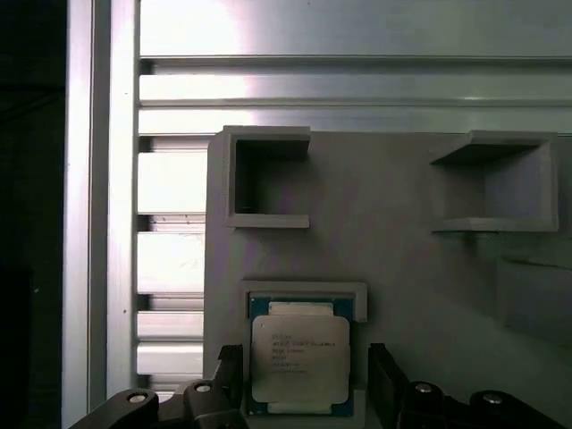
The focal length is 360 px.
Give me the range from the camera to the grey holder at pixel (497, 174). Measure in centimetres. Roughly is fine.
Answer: around 16 cm
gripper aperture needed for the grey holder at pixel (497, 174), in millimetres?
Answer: around 48 mm
